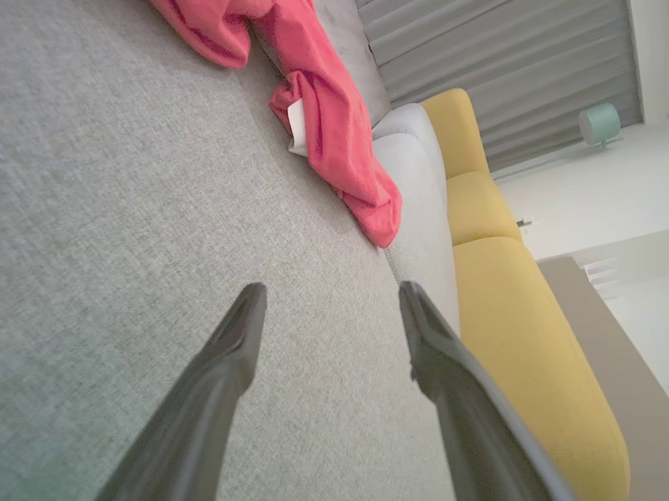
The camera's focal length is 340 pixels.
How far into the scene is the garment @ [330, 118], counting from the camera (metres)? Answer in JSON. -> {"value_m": 0.23}
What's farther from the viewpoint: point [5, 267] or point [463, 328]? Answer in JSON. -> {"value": "point [463, 328]"}
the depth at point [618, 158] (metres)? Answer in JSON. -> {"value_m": 2.68}
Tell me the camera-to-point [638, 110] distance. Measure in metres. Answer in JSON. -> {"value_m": 3.11}
